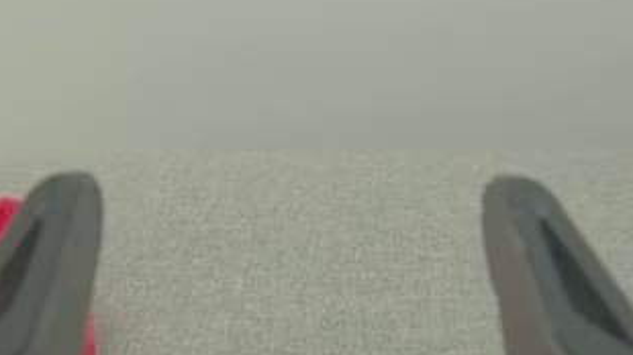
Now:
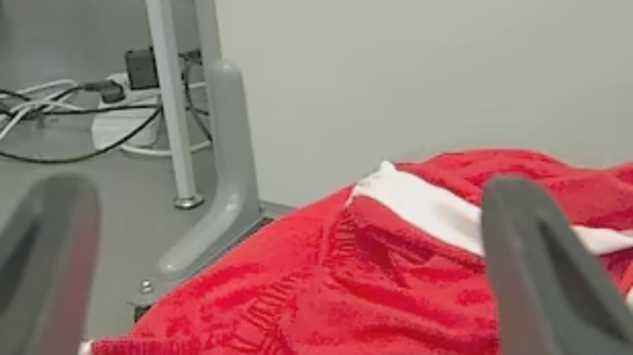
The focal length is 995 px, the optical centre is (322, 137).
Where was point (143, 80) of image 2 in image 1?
out of view
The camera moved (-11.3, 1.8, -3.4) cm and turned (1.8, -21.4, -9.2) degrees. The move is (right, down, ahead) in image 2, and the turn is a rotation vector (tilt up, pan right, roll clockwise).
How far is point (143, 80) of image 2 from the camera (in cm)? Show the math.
Match in image 1: out of view, so can't triangulate
Estimated depth ≈ 150.1 cm
